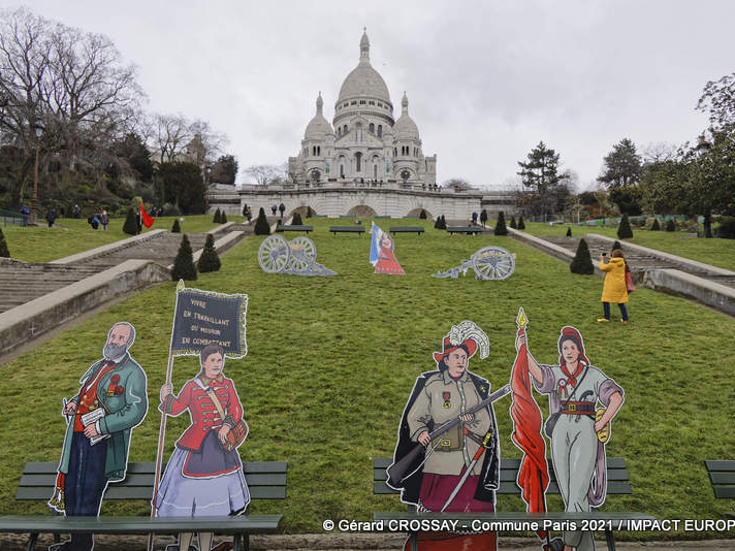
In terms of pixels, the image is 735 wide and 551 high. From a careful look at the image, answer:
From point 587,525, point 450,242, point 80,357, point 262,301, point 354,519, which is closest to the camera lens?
point 587,525

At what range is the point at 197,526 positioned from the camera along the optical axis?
368 cm

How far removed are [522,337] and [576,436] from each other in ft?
3.19

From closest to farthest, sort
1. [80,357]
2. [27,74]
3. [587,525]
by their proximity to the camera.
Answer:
[587,525]
[80,357]
[27,74]

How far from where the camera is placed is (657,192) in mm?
28432

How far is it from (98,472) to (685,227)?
1685 inches

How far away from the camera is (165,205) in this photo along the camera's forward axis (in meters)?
42.0

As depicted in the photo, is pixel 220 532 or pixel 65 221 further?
pixel 65 221

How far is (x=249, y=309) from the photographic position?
11.5 meters

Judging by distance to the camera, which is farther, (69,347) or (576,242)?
(576,242)

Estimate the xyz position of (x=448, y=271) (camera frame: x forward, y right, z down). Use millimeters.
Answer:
(15778, 2790, -127)

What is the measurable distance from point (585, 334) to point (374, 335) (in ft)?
14.8

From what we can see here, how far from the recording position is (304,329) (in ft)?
32.7

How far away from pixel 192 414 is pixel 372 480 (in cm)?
218

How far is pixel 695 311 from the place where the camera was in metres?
11.5

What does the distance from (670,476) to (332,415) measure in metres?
4.12

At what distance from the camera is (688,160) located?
27.5 metres

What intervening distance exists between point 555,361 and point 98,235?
74.6ft

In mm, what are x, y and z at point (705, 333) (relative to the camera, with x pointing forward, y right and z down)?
(9837, 7313, 1259)

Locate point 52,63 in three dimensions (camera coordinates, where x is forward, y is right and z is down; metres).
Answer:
(30.62, -20.73, -13.96)

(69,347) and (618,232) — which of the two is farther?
(618,232)

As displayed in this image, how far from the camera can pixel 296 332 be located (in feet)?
32.0

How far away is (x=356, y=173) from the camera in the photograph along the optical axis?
219ft
